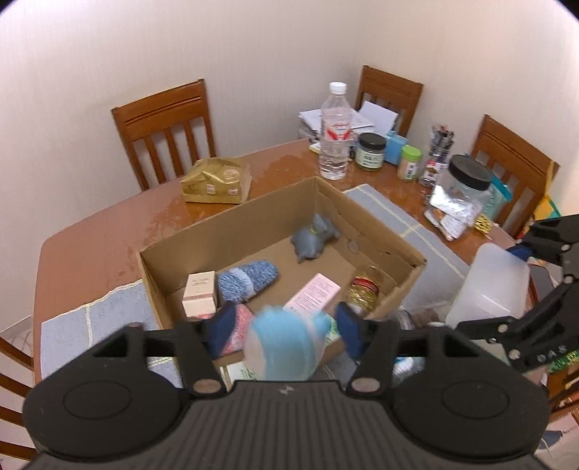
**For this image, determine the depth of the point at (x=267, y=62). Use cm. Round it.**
98

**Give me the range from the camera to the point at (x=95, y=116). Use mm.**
728

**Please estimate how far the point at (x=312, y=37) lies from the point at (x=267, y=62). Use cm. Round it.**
27

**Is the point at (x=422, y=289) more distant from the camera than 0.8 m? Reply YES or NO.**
NO

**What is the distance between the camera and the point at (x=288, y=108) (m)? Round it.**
1.20

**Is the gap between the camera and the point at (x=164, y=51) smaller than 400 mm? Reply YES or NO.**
NO

